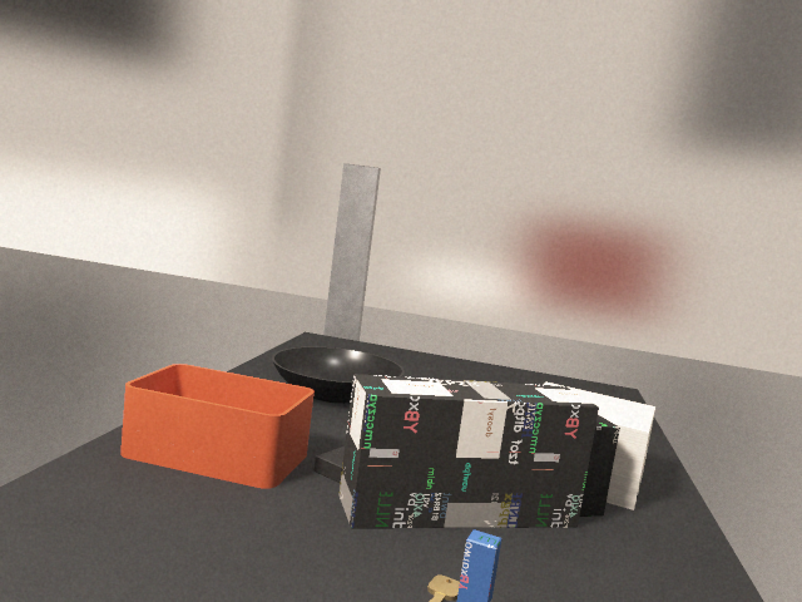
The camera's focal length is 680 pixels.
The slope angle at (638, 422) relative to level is 1°.
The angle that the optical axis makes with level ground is 9°.
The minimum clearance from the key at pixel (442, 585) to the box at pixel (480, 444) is 68 millimeters.
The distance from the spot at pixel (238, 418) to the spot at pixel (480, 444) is 195 millimeters.
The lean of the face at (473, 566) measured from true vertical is 0°.
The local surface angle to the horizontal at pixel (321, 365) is 43°.
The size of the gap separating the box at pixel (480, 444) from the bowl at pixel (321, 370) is 197 millimeters.
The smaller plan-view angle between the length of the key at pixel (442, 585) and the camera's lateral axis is 64°.
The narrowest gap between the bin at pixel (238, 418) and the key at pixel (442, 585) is 168 millimeters.
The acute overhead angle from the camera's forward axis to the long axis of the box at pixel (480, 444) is 74°.
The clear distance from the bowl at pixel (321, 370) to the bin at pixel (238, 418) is 113 millimeters.
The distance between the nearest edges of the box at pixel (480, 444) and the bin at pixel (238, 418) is 51 millimeters.
